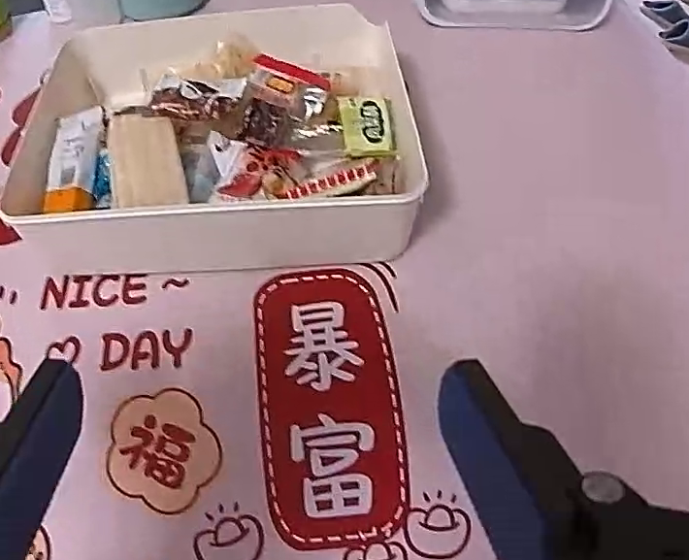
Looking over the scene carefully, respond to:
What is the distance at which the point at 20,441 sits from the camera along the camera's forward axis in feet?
0.289

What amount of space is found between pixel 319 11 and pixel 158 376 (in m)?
0.358

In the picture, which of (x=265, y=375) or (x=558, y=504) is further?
(x=265, y=375)

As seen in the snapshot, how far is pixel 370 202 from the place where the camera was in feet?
1.273

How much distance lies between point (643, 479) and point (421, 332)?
0.201 metres

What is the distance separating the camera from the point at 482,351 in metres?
0.423

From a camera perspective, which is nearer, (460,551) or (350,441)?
(460,551)

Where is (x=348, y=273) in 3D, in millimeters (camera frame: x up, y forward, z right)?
(5, 458, 3)

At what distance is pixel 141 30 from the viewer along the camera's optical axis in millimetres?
509

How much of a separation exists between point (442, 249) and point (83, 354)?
290mm

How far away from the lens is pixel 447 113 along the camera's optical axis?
21.98 inches

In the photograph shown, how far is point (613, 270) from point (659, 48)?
0.371 metres

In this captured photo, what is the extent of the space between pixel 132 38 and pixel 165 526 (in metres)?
0.440

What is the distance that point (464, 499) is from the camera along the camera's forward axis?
1.196 feet

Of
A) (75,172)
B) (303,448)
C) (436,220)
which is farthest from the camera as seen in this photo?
(436,220)

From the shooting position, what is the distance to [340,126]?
48.5 cm

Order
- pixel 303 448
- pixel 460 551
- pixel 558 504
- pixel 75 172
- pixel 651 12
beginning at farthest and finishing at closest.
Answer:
pixel 651 12
pixel 75 172
pixel 303 448
pixel 460 551
pixel 558 504

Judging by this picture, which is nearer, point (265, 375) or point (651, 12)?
point (265, 375)

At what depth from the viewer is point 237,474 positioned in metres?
0.372

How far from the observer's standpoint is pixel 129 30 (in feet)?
1.663

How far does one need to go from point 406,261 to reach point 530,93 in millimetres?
257

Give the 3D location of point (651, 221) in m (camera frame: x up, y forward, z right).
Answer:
(0.045, 0.488, 0.282)

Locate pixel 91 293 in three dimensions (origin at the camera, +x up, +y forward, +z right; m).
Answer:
(-0.014, 0.443, -0.200)
